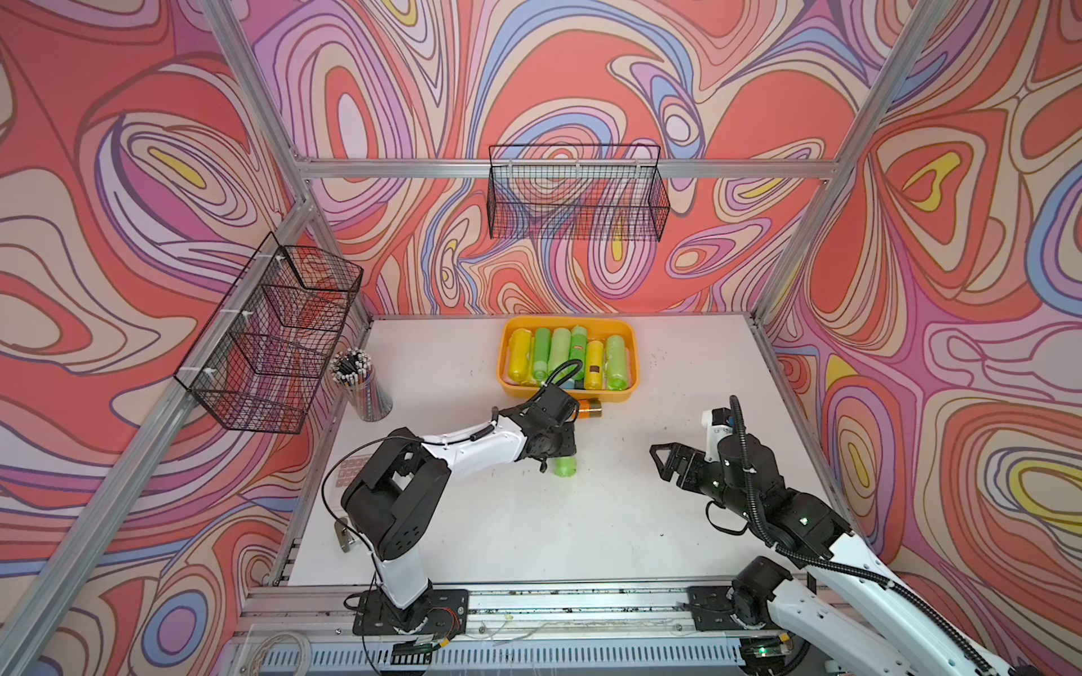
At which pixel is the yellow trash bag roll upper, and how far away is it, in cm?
(519, 349), 104.2 cm
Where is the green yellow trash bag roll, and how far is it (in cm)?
(594, 376), 99.0 cm
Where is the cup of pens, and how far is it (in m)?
(354, 372), 0.871 m
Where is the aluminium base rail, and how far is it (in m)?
(583, 615), 0.758 m
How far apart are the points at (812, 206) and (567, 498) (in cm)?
89.6
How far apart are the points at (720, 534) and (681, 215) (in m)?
0.74
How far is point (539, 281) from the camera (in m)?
1.18
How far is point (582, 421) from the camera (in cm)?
99.4
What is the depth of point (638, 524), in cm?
85.5
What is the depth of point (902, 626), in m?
0.45
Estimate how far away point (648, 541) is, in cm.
82.8
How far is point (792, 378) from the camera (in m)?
1.12
